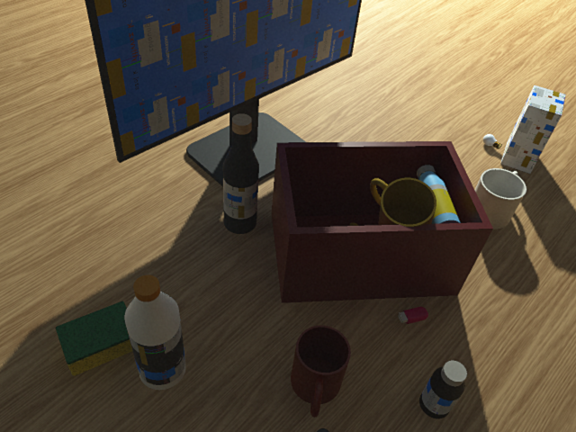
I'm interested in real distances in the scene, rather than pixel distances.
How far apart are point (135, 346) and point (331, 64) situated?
728 millimetres

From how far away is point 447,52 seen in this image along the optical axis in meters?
1.47

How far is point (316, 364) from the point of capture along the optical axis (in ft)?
2.64

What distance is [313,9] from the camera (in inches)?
39.56

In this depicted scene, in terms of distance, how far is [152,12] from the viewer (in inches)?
30.29

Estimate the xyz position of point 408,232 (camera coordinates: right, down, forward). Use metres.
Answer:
(0.173, 0.024, 0.779)

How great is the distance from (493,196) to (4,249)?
858 millimetres

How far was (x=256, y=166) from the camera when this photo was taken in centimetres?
88.3

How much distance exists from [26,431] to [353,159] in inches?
24.72

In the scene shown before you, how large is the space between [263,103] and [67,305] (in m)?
0.64

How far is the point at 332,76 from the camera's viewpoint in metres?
1.35

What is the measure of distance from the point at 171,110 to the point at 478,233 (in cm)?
52.7

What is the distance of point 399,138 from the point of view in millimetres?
1200

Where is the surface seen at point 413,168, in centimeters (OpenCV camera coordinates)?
(22.0, -8.3, 95.0)

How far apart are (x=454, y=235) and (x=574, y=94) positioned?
2.705 feet

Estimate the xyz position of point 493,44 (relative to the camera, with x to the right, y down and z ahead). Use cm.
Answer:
(57.8, -48.2, 152.4)

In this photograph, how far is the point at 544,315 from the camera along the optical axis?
90.1 cm

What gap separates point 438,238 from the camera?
79.8cm
